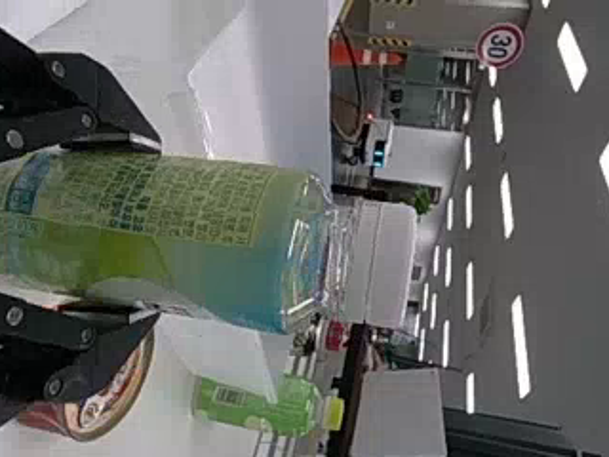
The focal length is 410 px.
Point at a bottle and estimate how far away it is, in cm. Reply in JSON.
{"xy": [183, 235], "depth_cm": 11.4}
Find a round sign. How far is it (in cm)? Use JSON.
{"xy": [501, 44], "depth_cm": 424.2}
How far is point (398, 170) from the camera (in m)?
8.745
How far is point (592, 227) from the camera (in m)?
3.552
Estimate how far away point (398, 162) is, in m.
8.709
